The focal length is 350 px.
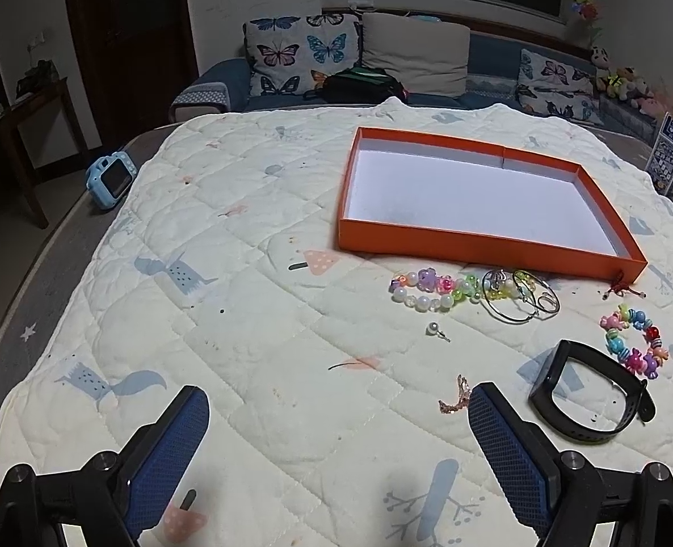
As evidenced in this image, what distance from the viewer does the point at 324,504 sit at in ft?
0.494

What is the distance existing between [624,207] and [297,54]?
1722 mm

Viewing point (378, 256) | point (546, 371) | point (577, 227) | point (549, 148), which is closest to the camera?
point (546, 371)

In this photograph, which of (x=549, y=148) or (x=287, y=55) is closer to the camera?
(x=549, y=148)

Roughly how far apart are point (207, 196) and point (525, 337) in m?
0.332

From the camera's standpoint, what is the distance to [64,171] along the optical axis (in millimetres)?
2088

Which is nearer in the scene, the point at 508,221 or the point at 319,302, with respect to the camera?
the point at 319,302

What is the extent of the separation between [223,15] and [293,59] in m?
0.607

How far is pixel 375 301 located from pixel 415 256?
0.192 feet

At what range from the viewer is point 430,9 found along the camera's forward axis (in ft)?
6.329

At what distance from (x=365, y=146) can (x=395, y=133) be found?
40 millimetres

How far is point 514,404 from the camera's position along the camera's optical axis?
0.185m

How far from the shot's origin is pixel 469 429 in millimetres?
177

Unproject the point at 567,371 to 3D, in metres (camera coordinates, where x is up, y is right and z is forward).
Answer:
(-0.066, 0.160, 0.196)

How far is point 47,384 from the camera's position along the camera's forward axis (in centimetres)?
18.6

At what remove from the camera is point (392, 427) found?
0.596ft

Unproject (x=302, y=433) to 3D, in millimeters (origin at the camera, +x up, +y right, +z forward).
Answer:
(-89, -19, 180)

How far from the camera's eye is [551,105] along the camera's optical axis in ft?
5.294

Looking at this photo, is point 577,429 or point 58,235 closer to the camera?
point 577,429

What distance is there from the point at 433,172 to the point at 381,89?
1.293 metres

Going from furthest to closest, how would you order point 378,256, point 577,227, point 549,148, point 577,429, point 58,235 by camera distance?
point 549,148, point 58,235, point 577,227, point 378,256, point 577,429

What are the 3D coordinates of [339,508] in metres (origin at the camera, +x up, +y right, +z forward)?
(-0.119, 0.001, 0.149)

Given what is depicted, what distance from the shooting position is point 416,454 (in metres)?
0.169
